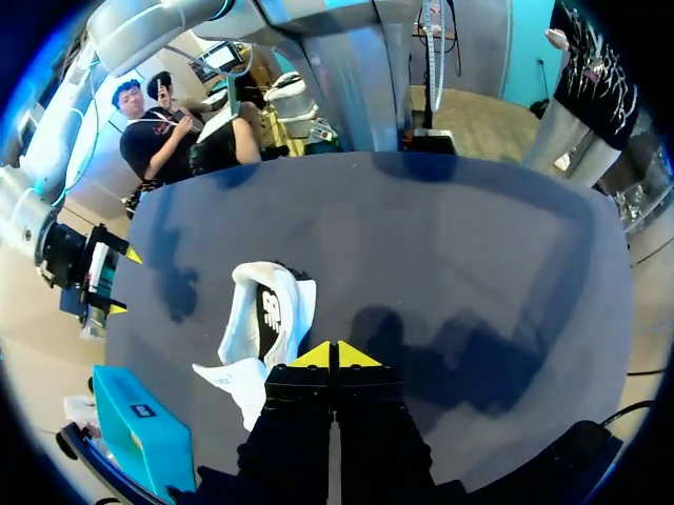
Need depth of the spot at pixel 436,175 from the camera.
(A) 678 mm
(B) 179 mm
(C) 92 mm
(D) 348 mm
(D) 348 mm
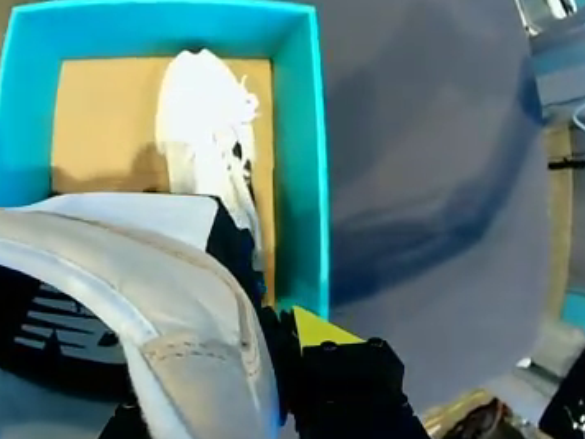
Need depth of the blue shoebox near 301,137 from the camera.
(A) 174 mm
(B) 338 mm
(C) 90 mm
(B) 338 mm
